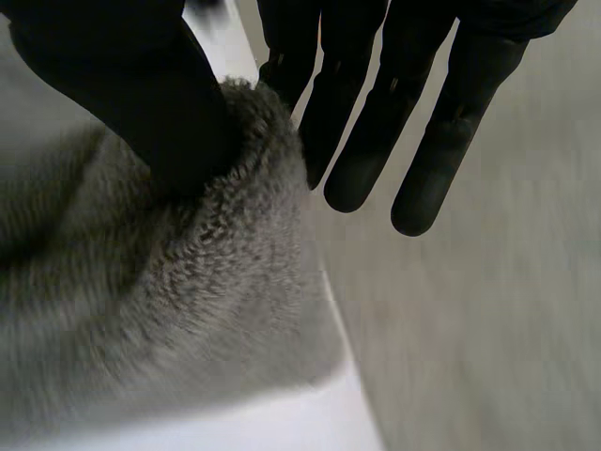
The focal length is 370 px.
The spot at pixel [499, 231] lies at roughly 56 cm from the camera.
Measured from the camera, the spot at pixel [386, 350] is 59 cm away.
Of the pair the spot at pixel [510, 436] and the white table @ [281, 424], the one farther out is the spot at pixel [510, 436].
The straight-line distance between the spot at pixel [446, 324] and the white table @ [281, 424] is 35 cm.
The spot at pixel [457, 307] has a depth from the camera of 56 cm.
